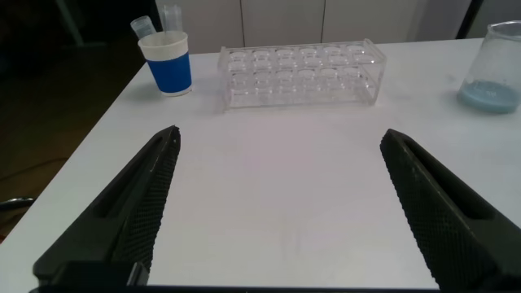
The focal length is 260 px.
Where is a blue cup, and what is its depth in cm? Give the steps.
Pixel: (164, 41)
Endpoints: (161, 31), (168, 95)
Apparent size = sqrt((168 - 161)^2 + (95 - 31)^2) = 64 px
Actual size ≈ 10.5 cm
Depth = focal length * actual size / apparent size = 260 * 10.5 / 64 = 42.7 cm
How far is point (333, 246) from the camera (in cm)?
23.8
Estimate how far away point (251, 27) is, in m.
1.326
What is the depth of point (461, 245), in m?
0.070
